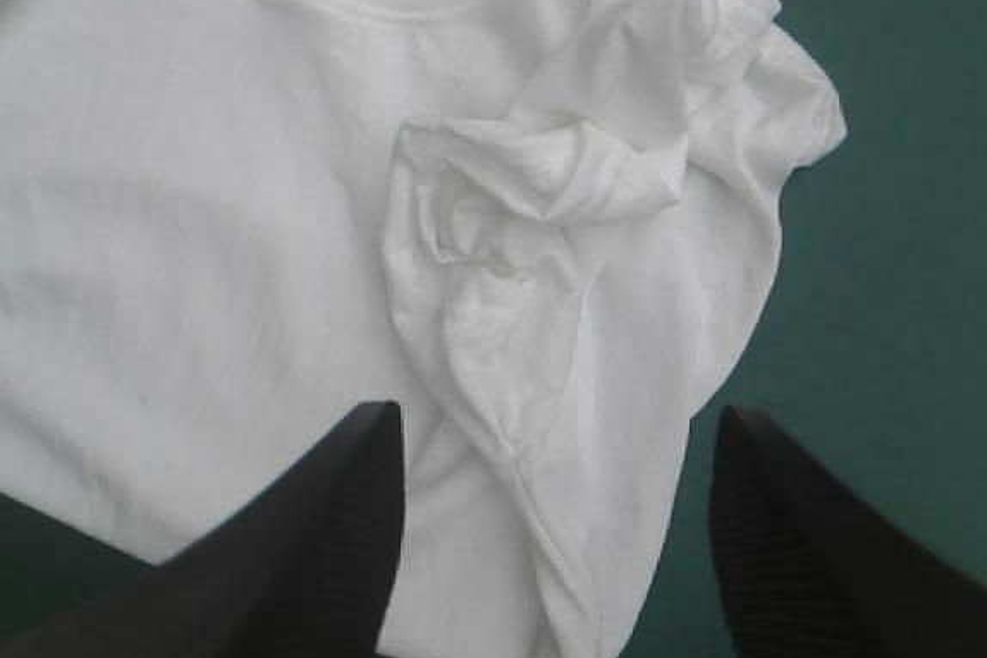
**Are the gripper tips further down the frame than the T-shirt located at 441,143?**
Yes.

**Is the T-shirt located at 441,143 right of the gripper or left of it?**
Pretty sure it's left.

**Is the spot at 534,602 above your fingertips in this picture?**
No.

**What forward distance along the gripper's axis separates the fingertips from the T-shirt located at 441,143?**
171 millimeters more.

